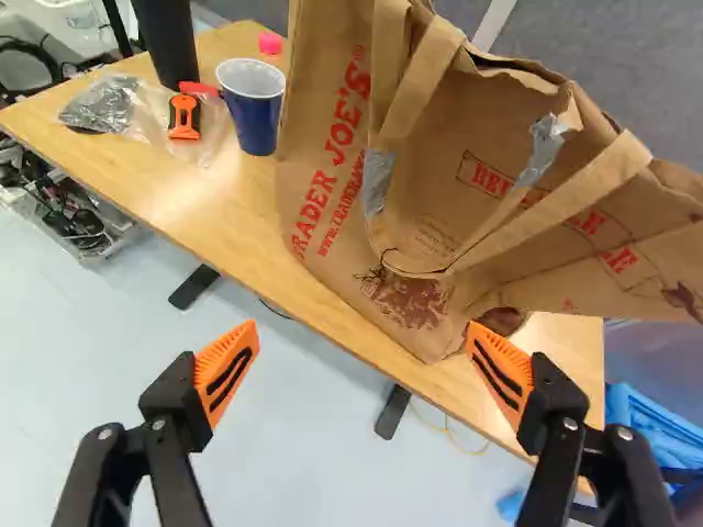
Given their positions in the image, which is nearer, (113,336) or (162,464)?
(162,464)

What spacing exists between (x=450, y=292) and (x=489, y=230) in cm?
13.5

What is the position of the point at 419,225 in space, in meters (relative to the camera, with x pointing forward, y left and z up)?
(0.289, -0.063, 0.053)

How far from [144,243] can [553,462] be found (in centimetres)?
132.1

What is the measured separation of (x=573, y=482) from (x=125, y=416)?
1090 millimetres

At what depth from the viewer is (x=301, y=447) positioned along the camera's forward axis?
84.2cm

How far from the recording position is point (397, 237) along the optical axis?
0.285 metres

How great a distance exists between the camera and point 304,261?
36.0 cm

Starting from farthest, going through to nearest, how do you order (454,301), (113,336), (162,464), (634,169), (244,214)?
(113,336) → (244,214) → (454,301) → (634,169) → (162,464)

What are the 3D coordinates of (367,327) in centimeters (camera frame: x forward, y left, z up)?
(36.1, -0.8, -7.5)

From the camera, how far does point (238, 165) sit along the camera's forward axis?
1.421 ft

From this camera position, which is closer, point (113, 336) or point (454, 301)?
point (454, 301)

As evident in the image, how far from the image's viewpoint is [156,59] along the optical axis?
42.2 centimetres

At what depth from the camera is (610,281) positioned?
0.177 meters

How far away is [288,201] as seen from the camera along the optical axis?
314 mm

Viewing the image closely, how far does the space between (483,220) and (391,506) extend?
986 mm

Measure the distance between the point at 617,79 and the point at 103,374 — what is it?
149.0 cm

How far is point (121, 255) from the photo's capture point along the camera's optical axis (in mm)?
972

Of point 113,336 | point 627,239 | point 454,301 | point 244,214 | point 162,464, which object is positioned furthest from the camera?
point 113,336

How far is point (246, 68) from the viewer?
39.3 cm

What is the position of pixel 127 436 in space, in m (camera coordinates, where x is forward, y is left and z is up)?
(0.103, 0.095, -0.066)

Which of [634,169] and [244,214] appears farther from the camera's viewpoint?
[244,214]

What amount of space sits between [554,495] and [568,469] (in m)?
0.013
